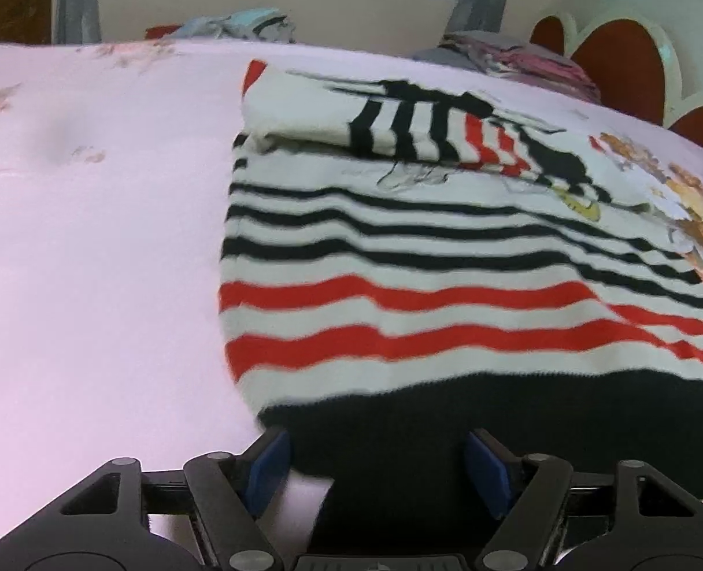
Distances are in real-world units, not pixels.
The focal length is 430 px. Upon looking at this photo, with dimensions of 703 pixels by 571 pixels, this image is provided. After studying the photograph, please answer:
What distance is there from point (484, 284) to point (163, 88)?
410 millimetres

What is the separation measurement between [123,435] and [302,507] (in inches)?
3.05

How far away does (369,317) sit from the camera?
0.698 feet

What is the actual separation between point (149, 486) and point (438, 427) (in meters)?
0.123

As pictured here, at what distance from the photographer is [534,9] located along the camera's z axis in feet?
5.821

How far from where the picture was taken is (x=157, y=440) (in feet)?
0.493

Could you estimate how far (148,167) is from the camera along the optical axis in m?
0.292

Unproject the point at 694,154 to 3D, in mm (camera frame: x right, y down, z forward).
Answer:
(797, -342, 752)

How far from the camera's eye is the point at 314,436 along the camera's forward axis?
0.161 metres

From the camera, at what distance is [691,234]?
42.7 centimetres

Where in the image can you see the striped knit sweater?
[436,292]

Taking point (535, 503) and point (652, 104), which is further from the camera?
point (652, 104)

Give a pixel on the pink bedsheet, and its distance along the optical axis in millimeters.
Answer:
[60,222], 234 millimeters

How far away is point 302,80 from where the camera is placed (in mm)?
457

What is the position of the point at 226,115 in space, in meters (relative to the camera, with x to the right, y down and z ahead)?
(-0.120, -0.163, 0.378)

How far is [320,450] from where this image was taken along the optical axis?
6.17 inches

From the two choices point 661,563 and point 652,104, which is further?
point 652,104

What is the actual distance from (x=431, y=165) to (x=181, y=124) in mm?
229

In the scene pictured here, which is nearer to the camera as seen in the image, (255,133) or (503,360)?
(503,360)
